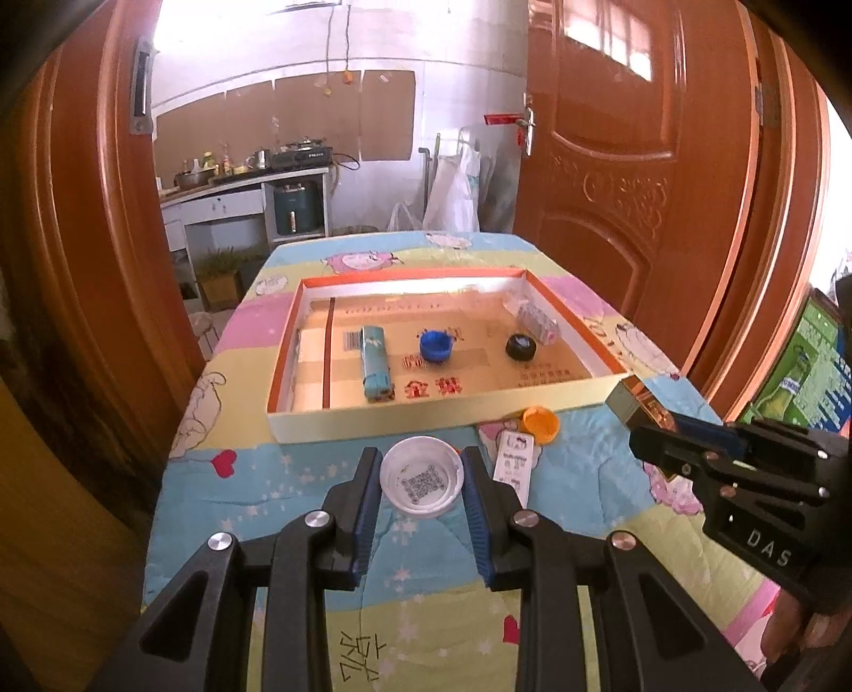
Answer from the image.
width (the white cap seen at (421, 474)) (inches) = 1.2
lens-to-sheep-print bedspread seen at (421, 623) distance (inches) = 5.3
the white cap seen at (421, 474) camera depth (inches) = 4.5
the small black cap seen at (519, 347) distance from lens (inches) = 11.9
